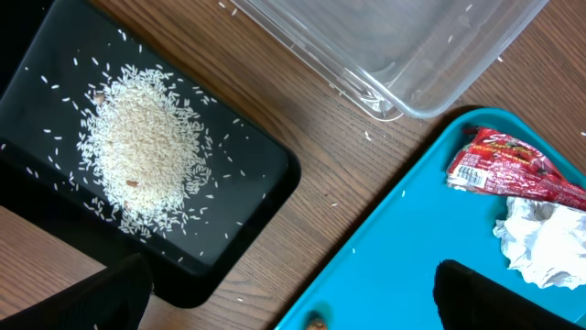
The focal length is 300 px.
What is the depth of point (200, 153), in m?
0.283
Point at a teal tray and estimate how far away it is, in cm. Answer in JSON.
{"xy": [428, 225], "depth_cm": 31.0}
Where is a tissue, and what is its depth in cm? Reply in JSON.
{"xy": [542, 230], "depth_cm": 27.6}
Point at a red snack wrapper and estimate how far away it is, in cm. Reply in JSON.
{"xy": [499, 166], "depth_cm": 27.2}
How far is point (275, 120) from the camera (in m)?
0.281
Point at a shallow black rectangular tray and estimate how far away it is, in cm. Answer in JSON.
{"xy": [78, 33], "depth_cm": 25.5}
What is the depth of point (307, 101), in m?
0.278
